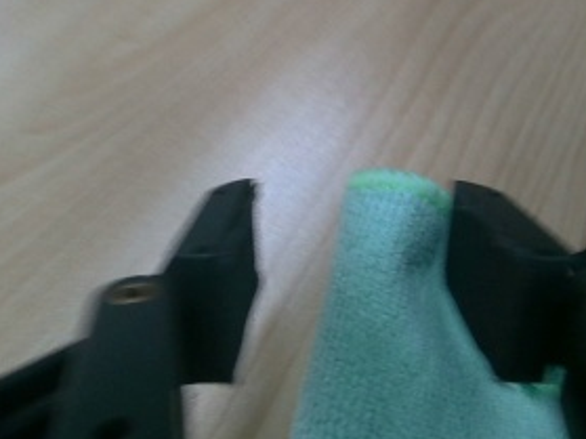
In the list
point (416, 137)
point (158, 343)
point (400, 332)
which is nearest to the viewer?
point (158, 343)

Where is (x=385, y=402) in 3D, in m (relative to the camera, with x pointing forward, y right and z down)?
(0.117, 0.024, 0.048)

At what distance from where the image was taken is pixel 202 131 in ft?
0.575

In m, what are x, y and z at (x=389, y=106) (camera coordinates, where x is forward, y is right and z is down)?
(0.185, 0.040, -0.047)

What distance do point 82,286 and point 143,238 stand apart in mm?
24

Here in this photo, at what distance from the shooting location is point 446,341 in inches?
5.01

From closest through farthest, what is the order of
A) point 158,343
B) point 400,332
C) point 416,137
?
point 158,343
point 400,332
point 416,137

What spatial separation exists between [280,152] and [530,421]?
0.120m

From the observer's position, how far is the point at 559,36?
0.208 meters

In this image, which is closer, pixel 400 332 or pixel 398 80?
pixel 400 332

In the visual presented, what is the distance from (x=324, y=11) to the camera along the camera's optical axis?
20.3 cm

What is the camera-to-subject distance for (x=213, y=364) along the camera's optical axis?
0.282 feet

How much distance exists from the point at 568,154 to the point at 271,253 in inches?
5.10

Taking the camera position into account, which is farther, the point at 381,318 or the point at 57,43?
the point at 57,43

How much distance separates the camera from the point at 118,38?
0.191m

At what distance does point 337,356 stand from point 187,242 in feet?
0.193

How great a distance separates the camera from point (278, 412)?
138 mm

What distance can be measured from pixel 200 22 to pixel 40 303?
0.417ft

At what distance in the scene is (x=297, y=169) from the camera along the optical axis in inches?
6.73

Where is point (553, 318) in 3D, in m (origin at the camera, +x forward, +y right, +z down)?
(0.073, 0.043, 0.016)

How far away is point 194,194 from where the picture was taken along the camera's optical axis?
16.5 centimetres

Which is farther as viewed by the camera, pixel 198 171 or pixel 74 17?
pixel 74 17

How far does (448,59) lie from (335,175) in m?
0.080
